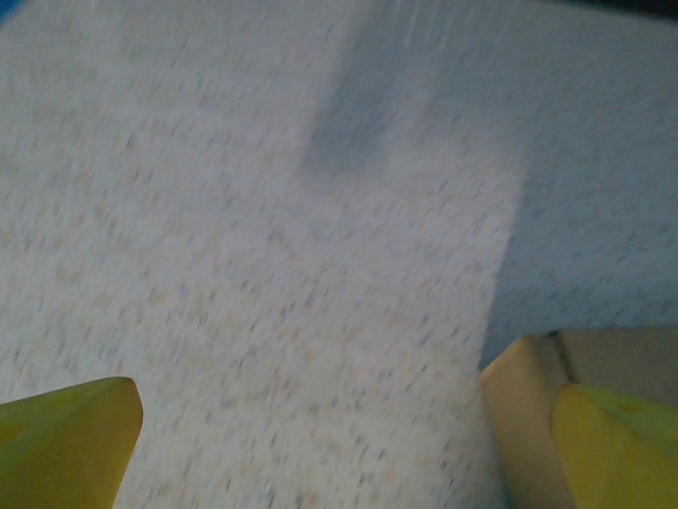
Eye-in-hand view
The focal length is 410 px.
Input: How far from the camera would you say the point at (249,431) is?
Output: 15.4 cm
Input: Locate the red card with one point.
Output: No red card in this image
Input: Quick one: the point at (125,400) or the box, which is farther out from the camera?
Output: The box
